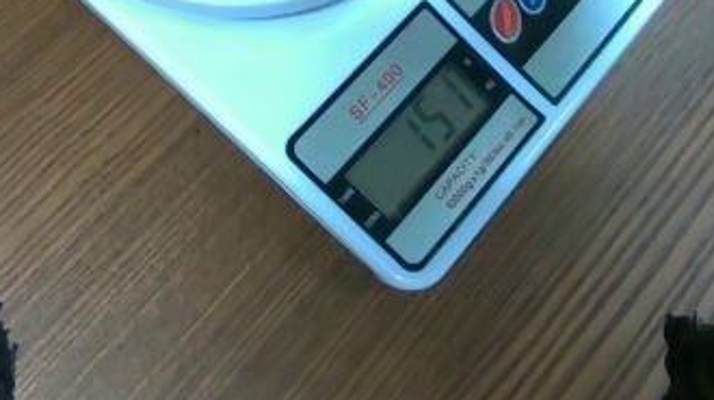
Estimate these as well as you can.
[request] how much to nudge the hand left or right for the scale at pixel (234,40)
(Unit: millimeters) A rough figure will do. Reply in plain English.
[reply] Roughly 36 mm to the left.
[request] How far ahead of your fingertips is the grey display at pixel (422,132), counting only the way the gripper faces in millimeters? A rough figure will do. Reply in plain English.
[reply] 124 mm along the approach axis.
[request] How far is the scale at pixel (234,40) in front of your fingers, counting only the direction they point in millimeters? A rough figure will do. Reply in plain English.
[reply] Around 132 mm forward.
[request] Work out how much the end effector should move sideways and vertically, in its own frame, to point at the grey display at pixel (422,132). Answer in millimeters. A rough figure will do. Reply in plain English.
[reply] The alignment correction needed for the grey display at pixel (422,132) in the tool frame is 22 mm to the right and 33 mm down.
